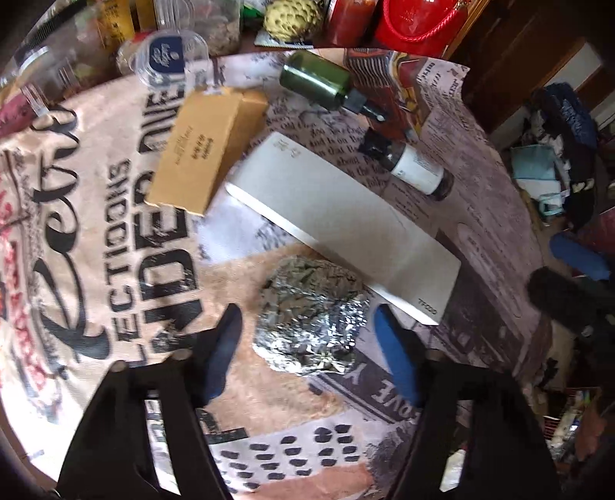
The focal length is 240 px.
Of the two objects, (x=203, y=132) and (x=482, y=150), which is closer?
(x=203, y=132)

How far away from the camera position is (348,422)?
116 millimetres

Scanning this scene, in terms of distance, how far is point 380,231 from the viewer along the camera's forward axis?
0.13 metres

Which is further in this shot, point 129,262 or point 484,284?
point 484,284

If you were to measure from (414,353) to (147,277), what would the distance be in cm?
14.5

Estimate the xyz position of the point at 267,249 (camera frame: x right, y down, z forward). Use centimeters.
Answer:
(-2.4, 0.1, 13.6)

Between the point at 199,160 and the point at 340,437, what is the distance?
0.604ft

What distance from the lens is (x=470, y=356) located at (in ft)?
0.46

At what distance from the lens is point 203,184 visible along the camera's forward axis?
11.2cm

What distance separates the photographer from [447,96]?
0.23 meters

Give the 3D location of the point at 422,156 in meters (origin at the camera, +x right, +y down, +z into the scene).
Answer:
(0.082, -0.065, 0.146)

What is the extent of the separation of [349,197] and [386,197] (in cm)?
4.3

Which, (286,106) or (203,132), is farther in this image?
(286,106)

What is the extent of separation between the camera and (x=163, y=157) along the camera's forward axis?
0.11 metres

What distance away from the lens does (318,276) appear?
0.10 metres

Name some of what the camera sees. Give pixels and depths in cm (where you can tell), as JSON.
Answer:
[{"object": "clear tub", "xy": [169, 54]}, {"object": "small white-labelled bottle", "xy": [415, 169], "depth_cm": 14.8}, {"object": "brown cardboard box", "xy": [208, 150], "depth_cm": 11.2}, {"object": "green bottle", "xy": [319, 83], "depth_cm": 14.9}, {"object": "newspaper-print tablecloth", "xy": [115, 231], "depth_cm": 12.1}, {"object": "white box", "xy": [338, 227], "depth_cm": 12.5}]

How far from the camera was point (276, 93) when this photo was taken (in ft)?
0.57

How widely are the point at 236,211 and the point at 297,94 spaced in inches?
4.82
